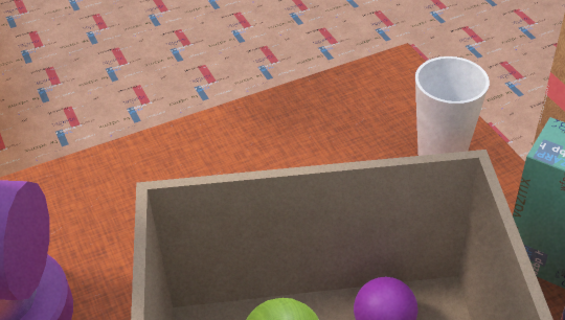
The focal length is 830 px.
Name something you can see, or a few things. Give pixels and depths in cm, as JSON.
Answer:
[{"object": "ball", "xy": [385, 309], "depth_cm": 73.8}, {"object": "cup", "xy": [446, 116], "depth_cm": 86.4}]

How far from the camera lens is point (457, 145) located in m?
0.902

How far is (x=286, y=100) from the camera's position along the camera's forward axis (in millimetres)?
1029

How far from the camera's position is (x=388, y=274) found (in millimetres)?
813

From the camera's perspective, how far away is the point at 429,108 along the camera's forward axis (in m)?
0.868

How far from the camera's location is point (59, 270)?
0.812m

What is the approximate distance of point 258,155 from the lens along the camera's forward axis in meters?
0.963
